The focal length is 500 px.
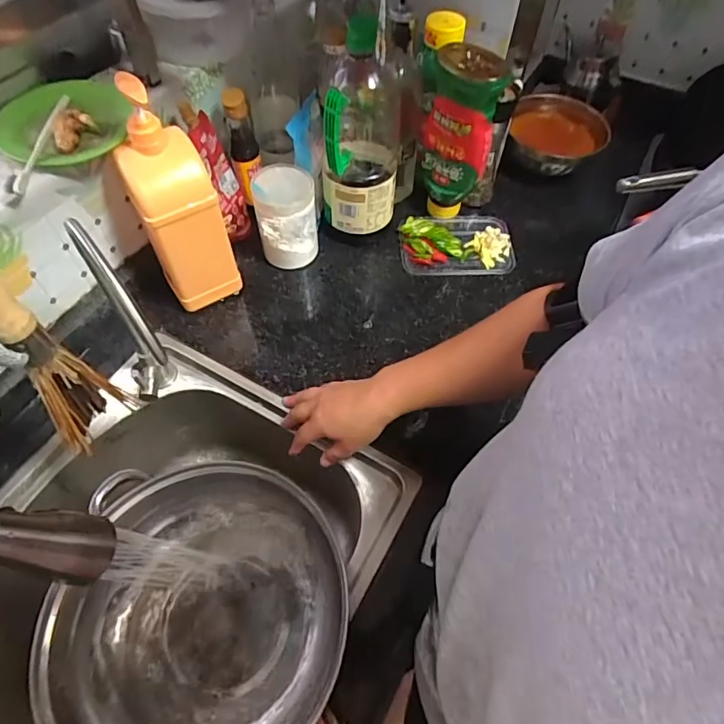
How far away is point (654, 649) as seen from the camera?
0.19 m

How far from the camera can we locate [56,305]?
2.007 ft

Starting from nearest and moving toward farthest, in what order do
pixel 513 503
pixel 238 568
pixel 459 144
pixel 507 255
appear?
pixel 513 503
pixel 238 568
pixel 459 144
pixel 507 255

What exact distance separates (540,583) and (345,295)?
0.54m

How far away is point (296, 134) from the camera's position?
67.1cm

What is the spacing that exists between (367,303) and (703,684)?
592 millimetres

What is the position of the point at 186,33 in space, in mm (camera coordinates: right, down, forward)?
(-236, -441, 670)

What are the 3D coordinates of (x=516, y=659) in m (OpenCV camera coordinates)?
(0.078, 0.150, 0.251)

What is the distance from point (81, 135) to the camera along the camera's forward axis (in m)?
0.55

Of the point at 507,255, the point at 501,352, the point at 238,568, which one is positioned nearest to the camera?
the point at 501,352

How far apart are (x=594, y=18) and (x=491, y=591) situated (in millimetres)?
1090

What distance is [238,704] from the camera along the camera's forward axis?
0.45 m

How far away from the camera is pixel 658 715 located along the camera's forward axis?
18.1 cm

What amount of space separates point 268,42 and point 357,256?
1.007 ft

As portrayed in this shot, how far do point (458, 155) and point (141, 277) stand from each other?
47.1cm

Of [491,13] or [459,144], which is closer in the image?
[459,144]

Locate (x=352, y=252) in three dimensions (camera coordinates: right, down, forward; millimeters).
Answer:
(-15, -169, 768)

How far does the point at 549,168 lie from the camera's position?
0.80 m

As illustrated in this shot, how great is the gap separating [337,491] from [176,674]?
0.32 metres

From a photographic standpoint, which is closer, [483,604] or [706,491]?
[706,491]

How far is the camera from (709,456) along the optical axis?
0.20 metres

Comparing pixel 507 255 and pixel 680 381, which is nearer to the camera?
pixel 680 381

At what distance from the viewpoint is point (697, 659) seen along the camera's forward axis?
17.8cm
